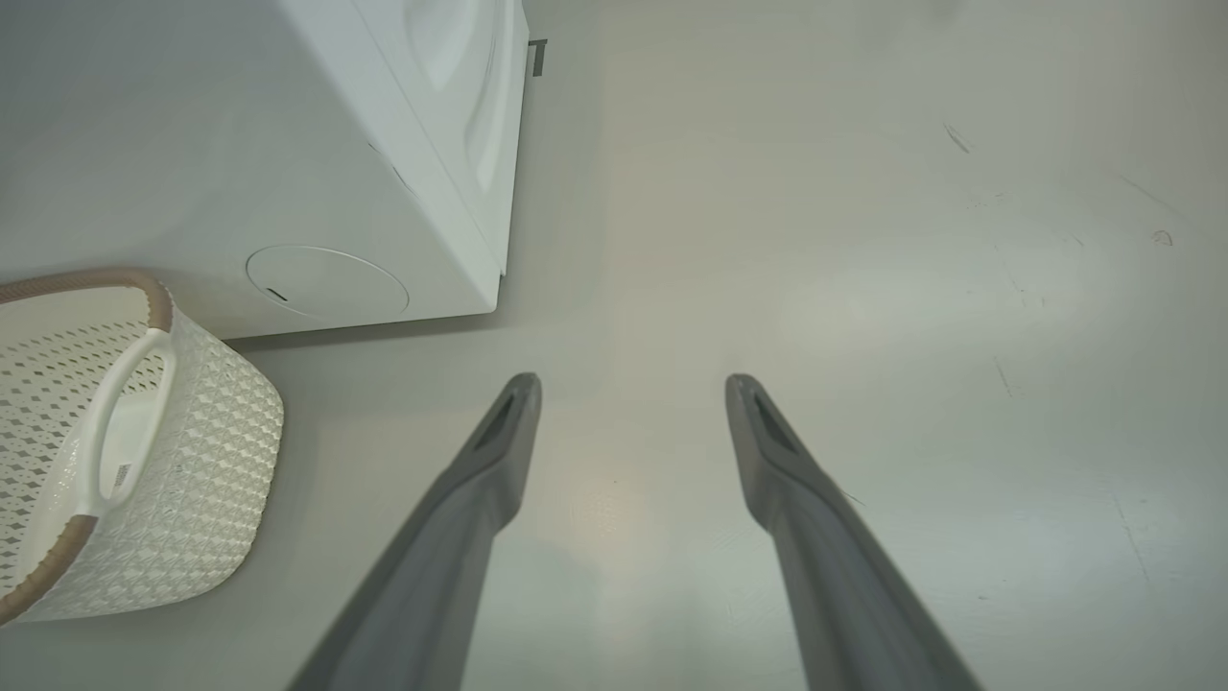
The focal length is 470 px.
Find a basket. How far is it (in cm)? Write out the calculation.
Position in the image: (200, 441)
Endpoints: (141, 273), (141, 608)
Span in the image = 608 − 273 = 335 px
True span ≈ 22.5 cm
Distance = focal length × true span ÷ span in the image = 470 × 22.5 ÷ 335 = 31.6 cm
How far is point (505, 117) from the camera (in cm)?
49.6
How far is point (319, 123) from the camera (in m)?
0.24
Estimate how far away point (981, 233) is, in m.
0.41
